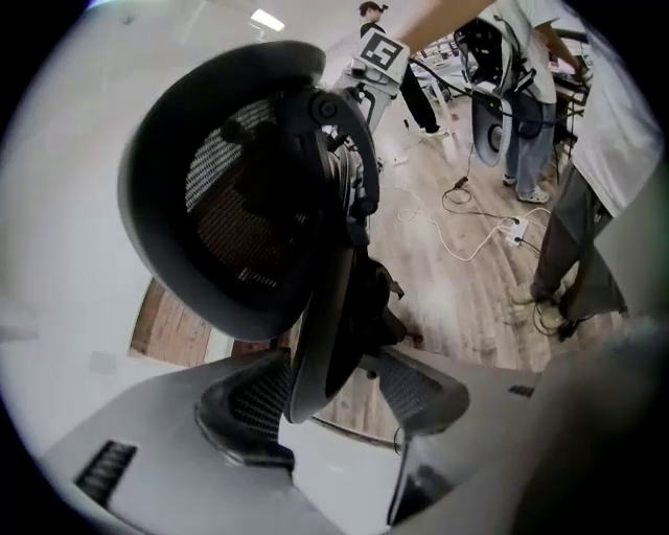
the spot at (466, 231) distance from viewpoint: 99 centimetres
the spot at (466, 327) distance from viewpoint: 76 centimetres
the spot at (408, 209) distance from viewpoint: 144 centimetres
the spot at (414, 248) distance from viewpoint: 123 centimetres
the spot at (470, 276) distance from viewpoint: 86 centimetres
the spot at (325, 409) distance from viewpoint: 106 centimetres
